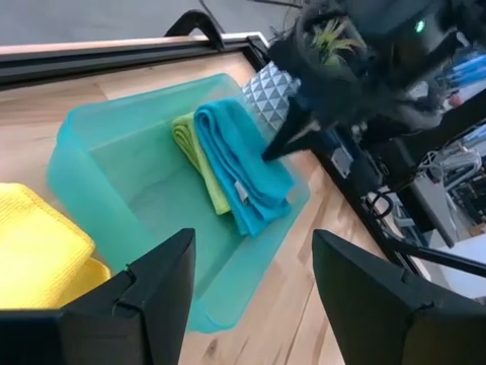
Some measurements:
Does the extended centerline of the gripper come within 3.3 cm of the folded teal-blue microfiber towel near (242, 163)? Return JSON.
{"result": false}
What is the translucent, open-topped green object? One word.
Bin
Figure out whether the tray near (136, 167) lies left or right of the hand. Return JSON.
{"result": "left"}
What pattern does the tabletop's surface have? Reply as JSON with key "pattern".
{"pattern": "wood grain"}
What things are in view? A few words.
Folded cloths, translucent bin, wooden table, robot arm, gripper fingers, cables
